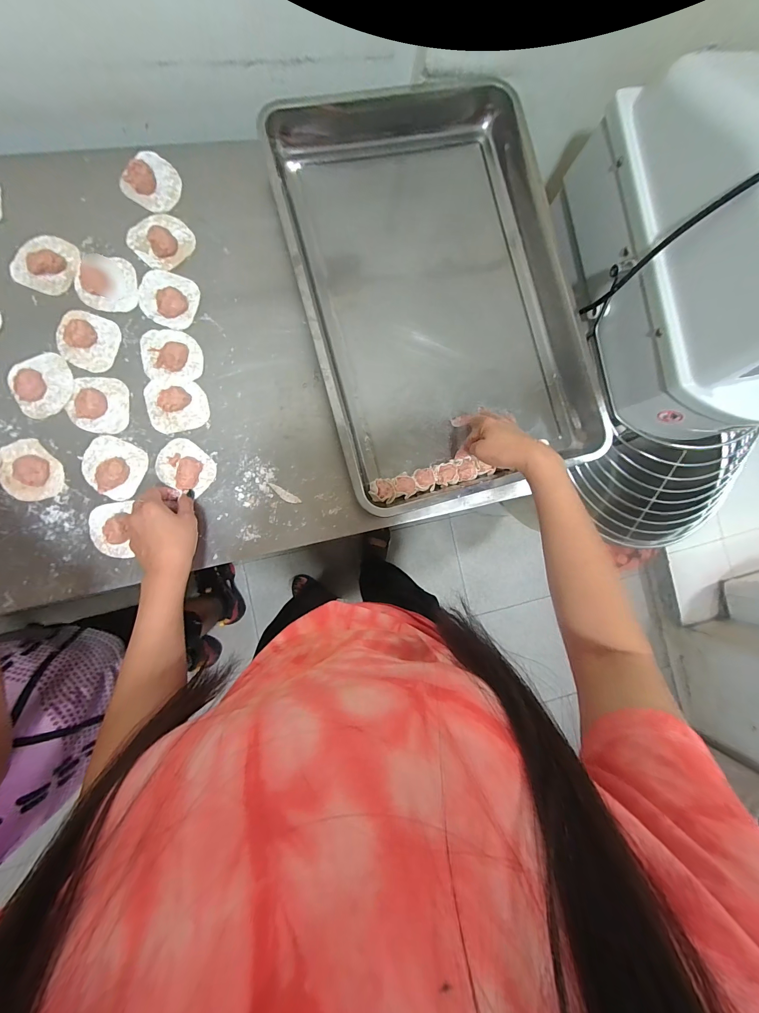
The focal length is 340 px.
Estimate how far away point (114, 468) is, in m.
0.45
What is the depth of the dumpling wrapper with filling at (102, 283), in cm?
47.6
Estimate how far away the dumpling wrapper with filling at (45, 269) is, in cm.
46.4
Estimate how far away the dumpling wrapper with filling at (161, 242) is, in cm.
47.6
